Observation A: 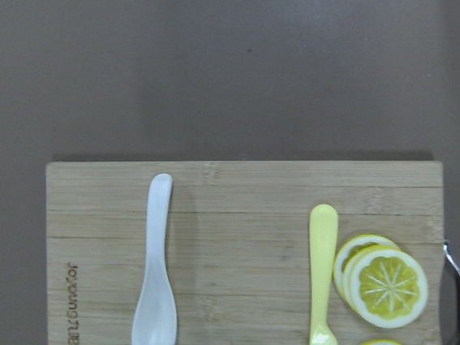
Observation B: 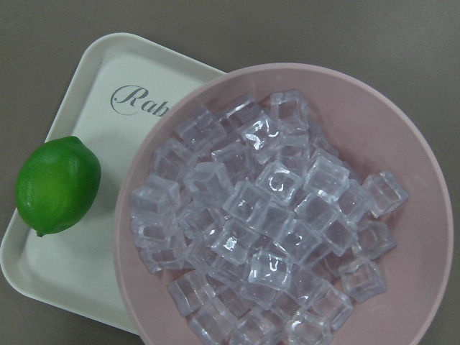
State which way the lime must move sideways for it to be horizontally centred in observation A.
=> Left
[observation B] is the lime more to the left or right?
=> Left
